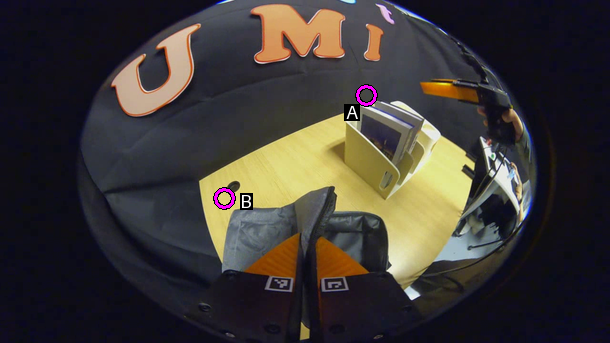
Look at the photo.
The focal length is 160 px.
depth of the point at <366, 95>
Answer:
0.745 m
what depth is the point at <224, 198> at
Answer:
0.492 m
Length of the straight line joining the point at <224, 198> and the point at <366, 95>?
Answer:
0.953 m
